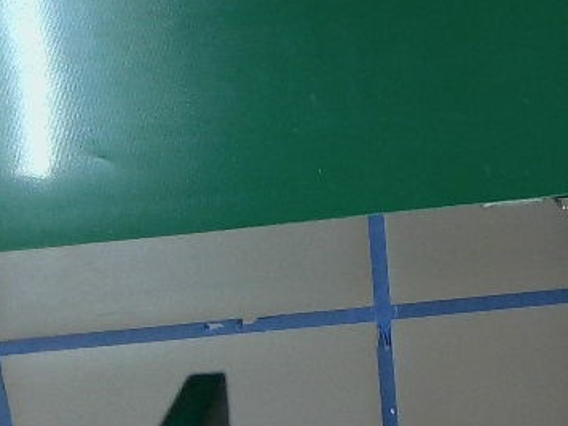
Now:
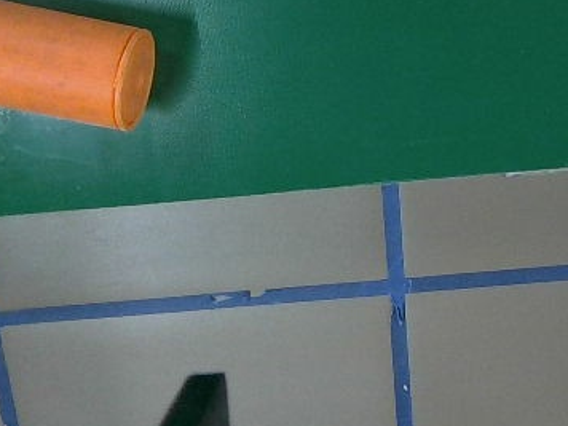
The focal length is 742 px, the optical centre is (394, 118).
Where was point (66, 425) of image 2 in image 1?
out of view
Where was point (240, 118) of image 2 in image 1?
[232, 156]
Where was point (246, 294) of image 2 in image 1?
[238, 322]
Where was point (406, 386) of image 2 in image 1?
[392, 410]
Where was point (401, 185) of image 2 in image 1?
[386, 217]
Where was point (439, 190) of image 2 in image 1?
[422, 221]
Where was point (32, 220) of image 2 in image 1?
[33, 254]
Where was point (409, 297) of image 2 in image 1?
[395, 323]
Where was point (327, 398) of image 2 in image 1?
[317, 422]
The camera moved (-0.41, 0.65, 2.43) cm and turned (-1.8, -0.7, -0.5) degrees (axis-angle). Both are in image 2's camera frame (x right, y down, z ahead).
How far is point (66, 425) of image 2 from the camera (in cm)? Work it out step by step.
Match in image 1: out of view, so can't triangulate
Depth by eye ≈ 46.1 cm
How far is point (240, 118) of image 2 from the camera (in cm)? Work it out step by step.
Match in image 1: (232, 156)
Lens distortion: small
With the camera's turn undone = (232, 156) rotated by (1.8, 0.7, 0.5) degrees = (241, 131)
Parallax in y = 131 − 118 = 13 px
Pixels from centre = 131 − 118 = 13 px
Depth = (focal length × move down − pixels from centre × move ahead) ÷ parallax = (742 × 0.65 − 13 × 2.43) ÷ 13 = (482.3 − 31.59) ÷ 13 = 450.71 ÷ 13 = 34.7 cm
